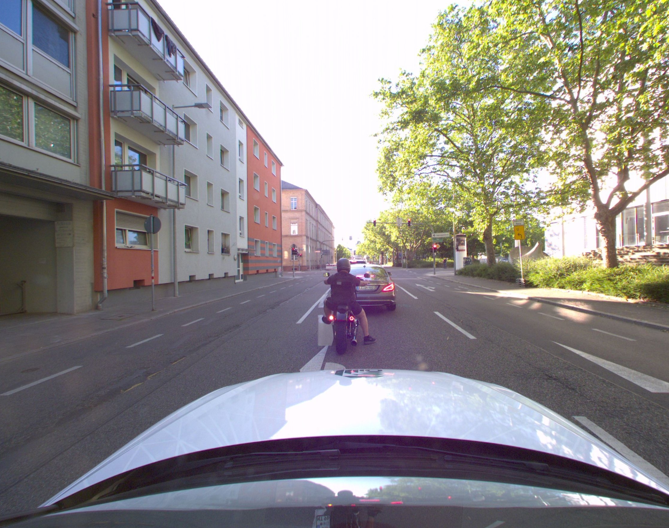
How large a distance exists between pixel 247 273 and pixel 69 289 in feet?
44.2

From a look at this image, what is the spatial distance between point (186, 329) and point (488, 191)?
17.0 meters

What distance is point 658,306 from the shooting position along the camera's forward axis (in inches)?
300

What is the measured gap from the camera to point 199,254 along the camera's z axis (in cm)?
1608

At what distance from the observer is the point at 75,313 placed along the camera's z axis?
951 centimetres

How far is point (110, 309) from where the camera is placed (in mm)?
10343

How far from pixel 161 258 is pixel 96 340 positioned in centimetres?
701

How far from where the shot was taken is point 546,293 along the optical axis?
11.4 metres

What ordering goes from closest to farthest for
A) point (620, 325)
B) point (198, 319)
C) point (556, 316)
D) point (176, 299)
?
point (620, 325)
point (556, 316)
point (198, 319)
point (176, 299)

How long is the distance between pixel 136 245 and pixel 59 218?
2729 millimetres

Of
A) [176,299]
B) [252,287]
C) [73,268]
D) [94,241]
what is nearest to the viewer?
[73,268]

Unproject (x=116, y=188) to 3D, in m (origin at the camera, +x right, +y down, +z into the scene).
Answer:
(-7.41, -2.57, 10.48)

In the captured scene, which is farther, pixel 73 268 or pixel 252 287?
pixel 252 287

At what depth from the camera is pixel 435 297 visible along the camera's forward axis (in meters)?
11.4

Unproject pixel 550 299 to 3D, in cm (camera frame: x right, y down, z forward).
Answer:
(780, 127, 991)

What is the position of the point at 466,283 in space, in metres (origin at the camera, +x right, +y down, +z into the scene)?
(8.52, 1.22, 18.09)

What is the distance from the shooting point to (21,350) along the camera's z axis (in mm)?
6163

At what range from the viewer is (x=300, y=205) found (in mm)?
49090

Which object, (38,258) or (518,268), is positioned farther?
(518,268)

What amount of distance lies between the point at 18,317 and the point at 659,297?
18902mm

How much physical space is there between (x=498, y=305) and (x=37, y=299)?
14.8 meters

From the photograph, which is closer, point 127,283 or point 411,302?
point 411,302

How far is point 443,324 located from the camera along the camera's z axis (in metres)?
6.75
